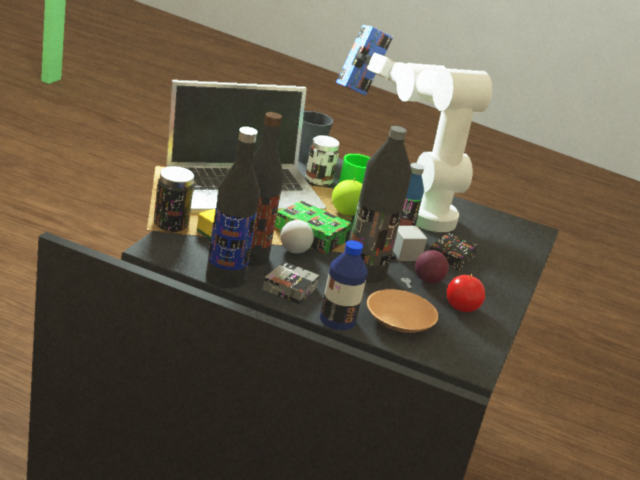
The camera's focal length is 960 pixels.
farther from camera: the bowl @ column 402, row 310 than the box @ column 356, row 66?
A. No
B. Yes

A

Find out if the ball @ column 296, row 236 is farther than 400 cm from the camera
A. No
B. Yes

A

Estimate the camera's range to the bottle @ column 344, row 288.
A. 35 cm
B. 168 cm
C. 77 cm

B

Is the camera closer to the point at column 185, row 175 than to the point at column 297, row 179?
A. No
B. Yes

B

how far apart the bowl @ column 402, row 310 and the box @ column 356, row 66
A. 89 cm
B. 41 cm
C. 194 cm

A

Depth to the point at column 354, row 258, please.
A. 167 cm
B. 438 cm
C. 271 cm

A

